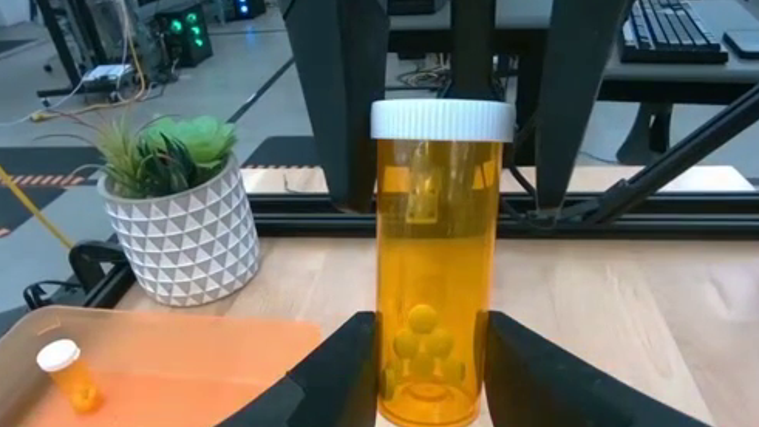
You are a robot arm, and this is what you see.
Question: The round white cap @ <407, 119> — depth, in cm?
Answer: Depth: 8.5 centimetres.

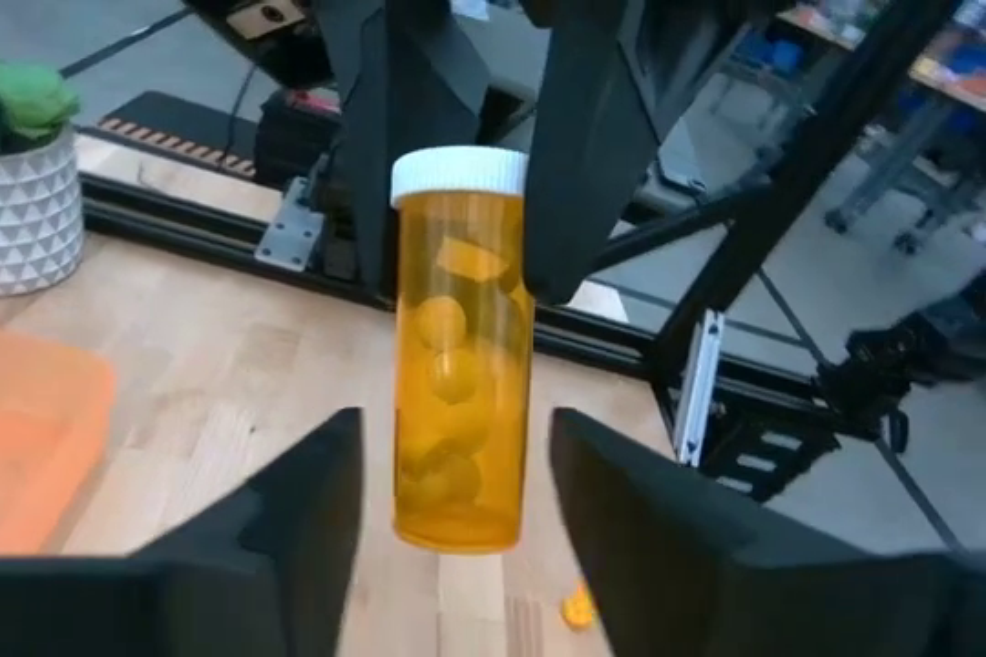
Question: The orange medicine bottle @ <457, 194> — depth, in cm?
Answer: Depth: 8.9 centimetres.

